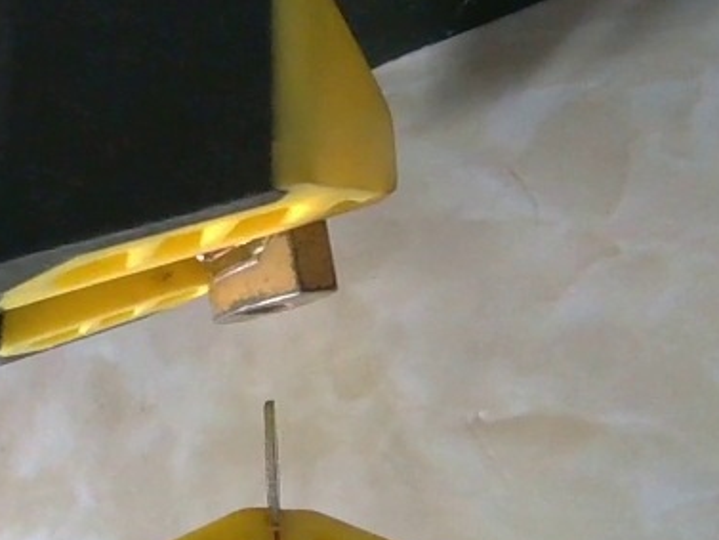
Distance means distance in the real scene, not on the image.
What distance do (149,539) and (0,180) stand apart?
4.56 inches

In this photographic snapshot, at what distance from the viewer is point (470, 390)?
0.14 m

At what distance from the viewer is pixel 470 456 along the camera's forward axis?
0.13 meters

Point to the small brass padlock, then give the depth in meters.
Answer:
[273,279], 0.111 meters

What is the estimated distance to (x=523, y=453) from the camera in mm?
128

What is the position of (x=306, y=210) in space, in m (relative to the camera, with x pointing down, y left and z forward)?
(-0.008, 0.007, 0.102)

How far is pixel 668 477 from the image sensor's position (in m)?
0.12

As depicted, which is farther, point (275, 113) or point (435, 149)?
point (435, 149)

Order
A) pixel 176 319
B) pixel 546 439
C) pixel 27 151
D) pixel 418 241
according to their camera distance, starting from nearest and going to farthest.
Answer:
pixel 27 151
pixel 546 439
pixel 418 241
pixel 176 319

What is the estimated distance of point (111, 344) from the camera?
7.68 inches

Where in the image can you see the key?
(271, 460)

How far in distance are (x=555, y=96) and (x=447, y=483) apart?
0.251 feet

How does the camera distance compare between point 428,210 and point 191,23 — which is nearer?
point 191,23

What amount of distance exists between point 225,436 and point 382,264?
0.05 metres

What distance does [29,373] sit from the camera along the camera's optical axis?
0.21 metres

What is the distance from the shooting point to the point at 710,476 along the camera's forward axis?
0.11 metres

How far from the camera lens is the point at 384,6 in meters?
0.16

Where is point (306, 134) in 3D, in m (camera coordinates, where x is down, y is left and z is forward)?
(-0.016, 0.007, 0.090)
